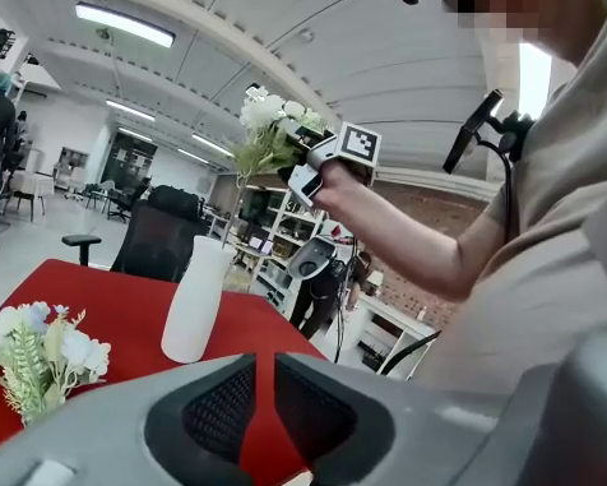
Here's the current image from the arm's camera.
[request] I'm trying to figure out how much farther back point (x=422, y=320) is than point (x=103, y=350). Any idea?
[reply] Point (x=422, y=320) is 2.26 m farther back.
[request] Can you tell how far point (x=147, y=180) is from the camera?
[reply] Estimated at 3.52 m.
[request] Pick the farther one: point (x=225, y=165) or point (x=204, y=126).
[reply] Point (x=225, y=165), I'd say.
